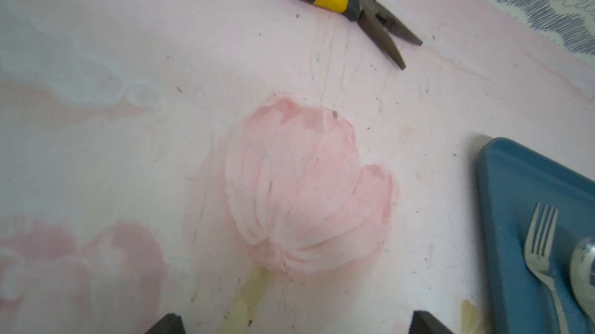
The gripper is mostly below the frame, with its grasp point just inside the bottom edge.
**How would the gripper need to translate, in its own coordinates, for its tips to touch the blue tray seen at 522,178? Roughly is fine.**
Should be 0.19 meters to the right, 0.00 meters up and 0.13 meters forward.

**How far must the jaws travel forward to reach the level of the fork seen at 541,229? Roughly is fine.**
I'd say 0.08 meters.

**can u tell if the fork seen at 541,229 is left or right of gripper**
For the fork seen at 541,229, it's right.

